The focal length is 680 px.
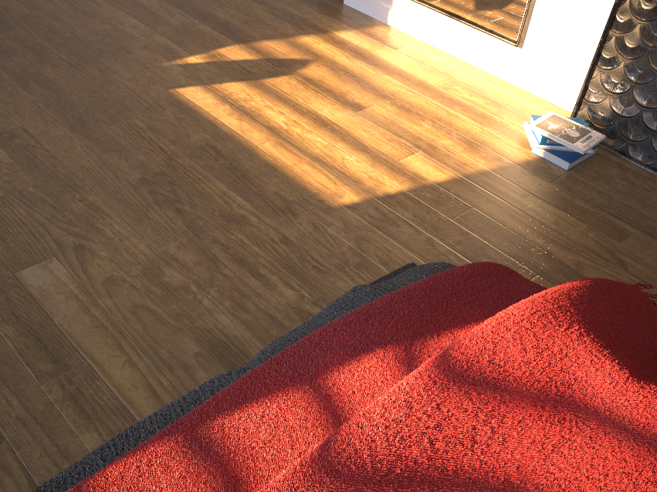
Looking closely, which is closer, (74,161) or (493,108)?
(74,161)

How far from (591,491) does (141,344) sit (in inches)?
45.0

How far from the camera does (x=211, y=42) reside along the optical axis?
2993 mm

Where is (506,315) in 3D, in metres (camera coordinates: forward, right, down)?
(0.93, 0.24, 0.10)

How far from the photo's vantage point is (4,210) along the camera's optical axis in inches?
78.0

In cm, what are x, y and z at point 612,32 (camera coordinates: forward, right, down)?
(242, 100, -75)

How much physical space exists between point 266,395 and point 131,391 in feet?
2.38

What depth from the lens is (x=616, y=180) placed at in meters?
2.41

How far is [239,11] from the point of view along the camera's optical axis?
3.28m

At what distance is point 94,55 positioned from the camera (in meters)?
2.79

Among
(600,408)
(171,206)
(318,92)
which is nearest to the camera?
(600,408)

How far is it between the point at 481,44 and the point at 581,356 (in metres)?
2.36

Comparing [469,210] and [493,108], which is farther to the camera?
[493,108]

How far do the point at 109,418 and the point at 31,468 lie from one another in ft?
0.58

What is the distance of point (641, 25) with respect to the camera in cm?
234

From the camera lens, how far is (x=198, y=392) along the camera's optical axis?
40.7 inches

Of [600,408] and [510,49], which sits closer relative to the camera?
[600,408]

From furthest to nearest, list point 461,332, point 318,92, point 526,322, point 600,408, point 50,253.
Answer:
point 318,92
point 50,253
point 461,332
point 526,322
point 600,408

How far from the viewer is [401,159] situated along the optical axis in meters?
2.39

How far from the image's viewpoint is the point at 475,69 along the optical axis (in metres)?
3.02

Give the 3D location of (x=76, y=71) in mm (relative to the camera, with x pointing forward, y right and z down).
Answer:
(2674, -973, -675)

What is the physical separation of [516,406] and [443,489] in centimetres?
15

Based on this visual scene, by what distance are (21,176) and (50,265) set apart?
1.47 feet
